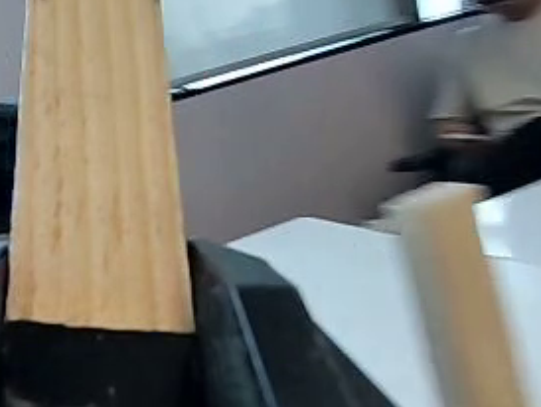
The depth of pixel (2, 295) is 3.1 in.
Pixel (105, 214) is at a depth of 3.6 in.
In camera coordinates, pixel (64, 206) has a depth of 3.6 in.
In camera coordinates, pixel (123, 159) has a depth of 3.8 in.
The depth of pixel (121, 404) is 3.1 in.
